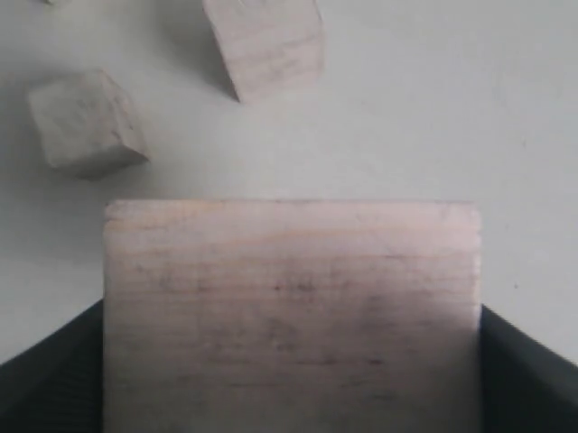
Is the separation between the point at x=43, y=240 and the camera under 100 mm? No
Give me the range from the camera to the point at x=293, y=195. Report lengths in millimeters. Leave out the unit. 254
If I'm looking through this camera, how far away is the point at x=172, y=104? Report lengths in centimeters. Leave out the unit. 25.9
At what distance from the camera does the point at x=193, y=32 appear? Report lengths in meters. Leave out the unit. 0.262
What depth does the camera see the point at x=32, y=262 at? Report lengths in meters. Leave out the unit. 0.256
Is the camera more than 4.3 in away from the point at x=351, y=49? Yes
